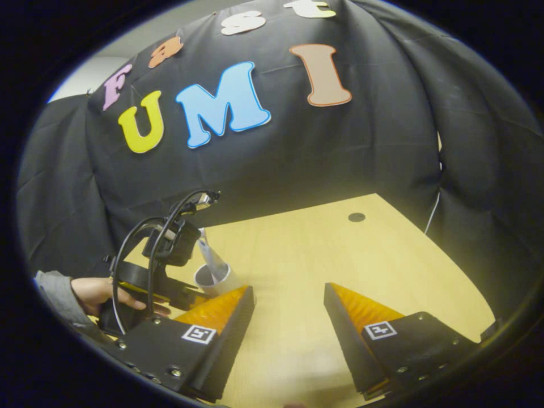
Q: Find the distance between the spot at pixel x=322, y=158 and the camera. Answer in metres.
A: Around 0.600 m.
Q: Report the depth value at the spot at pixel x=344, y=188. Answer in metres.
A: Around 0.637 m.
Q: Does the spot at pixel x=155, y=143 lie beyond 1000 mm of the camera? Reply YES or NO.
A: NO.
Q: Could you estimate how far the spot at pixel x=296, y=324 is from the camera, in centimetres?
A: Around 26.1 cm.
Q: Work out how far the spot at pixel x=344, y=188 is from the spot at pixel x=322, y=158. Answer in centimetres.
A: Around 15.2 cm.
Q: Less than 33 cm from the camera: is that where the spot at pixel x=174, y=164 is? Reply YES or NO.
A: NO.
